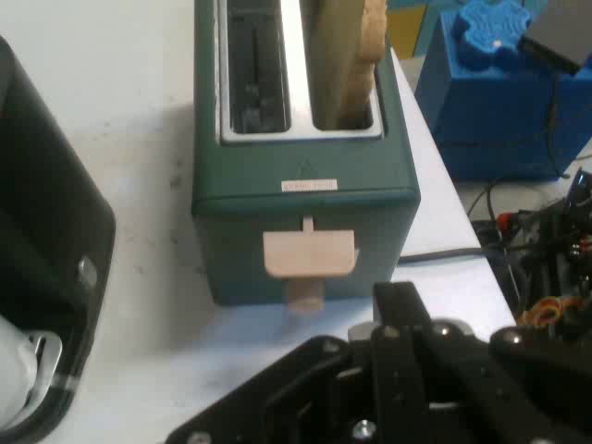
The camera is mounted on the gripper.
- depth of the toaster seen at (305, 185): 30.7 cm
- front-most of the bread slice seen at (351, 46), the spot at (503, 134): the bread slice seen at (351, 46)
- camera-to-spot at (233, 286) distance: 39.5 cm
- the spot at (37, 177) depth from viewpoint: 32.6 cm
